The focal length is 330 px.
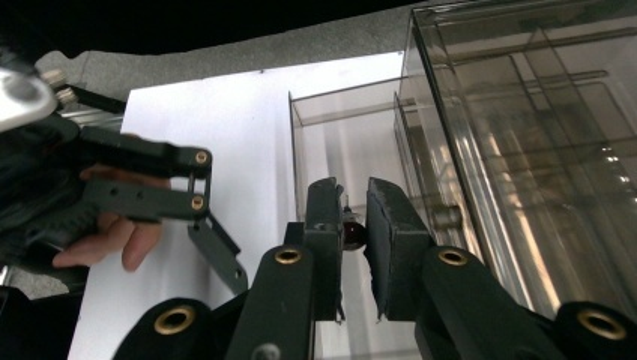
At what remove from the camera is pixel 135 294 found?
0.743 ft

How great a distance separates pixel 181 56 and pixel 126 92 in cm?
24.2

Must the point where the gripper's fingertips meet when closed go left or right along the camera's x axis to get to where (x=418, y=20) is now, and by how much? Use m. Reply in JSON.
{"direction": "right", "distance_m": 0.042}

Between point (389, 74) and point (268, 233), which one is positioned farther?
point (389, 74)

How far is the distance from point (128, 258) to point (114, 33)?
3.884 feet

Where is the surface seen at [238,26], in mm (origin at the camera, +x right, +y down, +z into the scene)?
(-264, -509, 1076)

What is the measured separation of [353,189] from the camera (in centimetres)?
23.9

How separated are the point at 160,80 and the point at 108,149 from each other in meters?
1.235

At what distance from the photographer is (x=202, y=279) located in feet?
0.737

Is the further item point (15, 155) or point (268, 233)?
point (268, 233)

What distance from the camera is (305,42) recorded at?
46.00 inches

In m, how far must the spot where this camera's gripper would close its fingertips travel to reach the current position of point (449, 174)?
0.052

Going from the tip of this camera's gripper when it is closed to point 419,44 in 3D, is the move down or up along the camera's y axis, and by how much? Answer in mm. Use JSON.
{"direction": "up", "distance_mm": 74}

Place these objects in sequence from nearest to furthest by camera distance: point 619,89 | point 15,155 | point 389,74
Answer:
point 15,155 < point 619,89 < point 389,74

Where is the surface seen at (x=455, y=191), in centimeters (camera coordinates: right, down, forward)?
(5.6, 0.5, 13.1)

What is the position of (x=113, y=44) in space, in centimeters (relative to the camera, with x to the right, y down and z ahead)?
(-70.1, -46.6, 111.1)

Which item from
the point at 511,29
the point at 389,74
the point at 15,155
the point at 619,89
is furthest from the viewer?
the point at 389,74

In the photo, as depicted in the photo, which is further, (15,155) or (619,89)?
(619,89)

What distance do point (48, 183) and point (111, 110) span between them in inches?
48.95

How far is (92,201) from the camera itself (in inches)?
5.33

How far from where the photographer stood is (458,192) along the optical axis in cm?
12.8

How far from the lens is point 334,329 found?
201mm

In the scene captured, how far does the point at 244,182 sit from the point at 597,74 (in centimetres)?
25.3

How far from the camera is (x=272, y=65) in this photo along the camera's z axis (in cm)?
115.1

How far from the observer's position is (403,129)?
0.718 feet

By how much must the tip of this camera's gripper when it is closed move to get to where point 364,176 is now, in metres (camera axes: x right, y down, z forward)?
(0.025, -0.009, 0.130)

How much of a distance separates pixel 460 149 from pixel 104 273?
25.0cm
